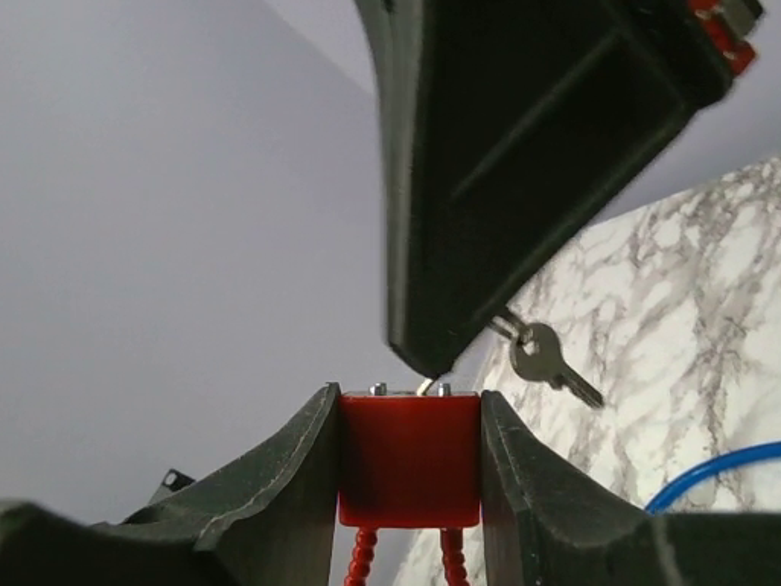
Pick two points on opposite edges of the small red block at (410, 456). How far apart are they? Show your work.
Real size ≈ 3.0 cm
Edges: (410, 396), (410, 527)
Size in the image = 527 - 396 = 131 px
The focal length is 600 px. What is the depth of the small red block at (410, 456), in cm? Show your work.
Distance = focal length * real size / size in the image = 600 * 3.0 / 131 = 13.7 cm
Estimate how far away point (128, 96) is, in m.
0.668
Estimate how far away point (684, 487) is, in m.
0.518
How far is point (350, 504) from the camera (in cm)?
13.5
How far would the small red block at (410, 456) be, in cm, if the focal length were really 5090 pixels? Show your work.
Distance = focal length * real size / size in the image = 5090 * 3.0 / 131 = 116.6 cm
